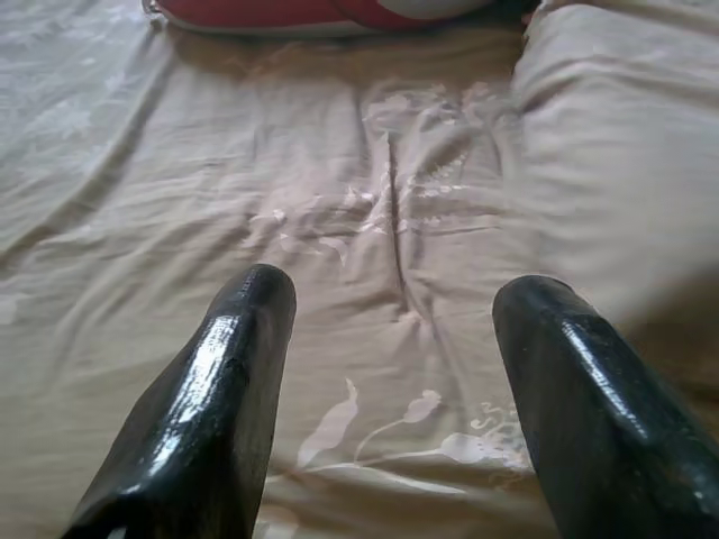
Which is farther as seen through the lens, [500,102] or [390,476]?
[500,102]

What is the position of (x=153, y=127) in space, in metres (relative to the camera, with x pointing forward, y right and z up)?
(0.557, -0.263, 0.178)

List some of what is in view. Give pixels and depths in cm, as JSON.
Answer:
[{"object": "sheet", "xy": [371, 226], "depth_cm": 43.5}]

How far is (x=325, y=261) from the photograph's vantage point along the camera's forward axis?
407 millimetres

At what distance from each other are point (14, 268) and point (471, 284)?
406mm

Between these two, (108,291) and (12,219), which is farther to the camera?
(12,219)

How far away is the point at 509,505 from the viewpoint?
288 mm

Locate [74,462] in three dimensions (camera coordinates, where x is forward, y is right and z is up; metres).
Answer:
(0.295, -0.191, -0.125)

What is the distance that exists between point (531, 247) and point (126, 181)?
1.396ft

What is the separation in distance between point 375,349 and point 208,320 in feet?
0.910

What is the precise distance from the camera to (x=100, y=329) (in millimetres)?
361

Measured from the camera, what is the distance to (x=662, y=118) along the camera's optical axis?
1.167ft

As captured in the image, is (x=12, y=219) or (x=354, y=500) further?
(x=12, y=219)

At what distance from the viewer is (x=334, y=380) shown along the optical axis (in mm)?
330

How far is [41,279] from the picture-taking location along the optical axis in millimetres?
394

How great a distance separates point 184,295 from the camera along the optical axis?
0.383m

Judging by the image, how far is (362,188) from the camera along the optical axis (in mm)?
475

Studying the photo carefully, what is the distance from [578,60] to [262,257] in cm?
36.8
